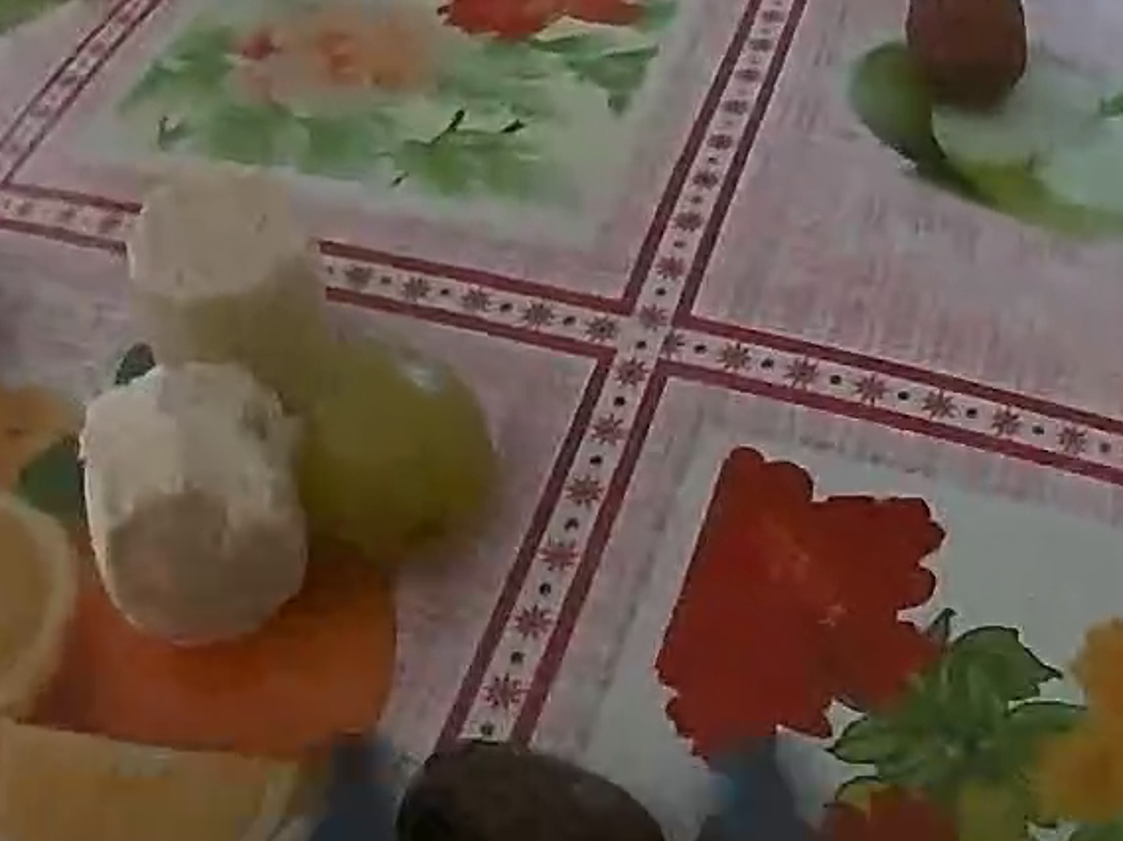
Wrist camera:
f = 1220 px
Estimate the green grape's real width, not how big it looks in the image. Measure in inches. Round it. Reply in plain English. Answer: The green grape has a width of 1 inch.
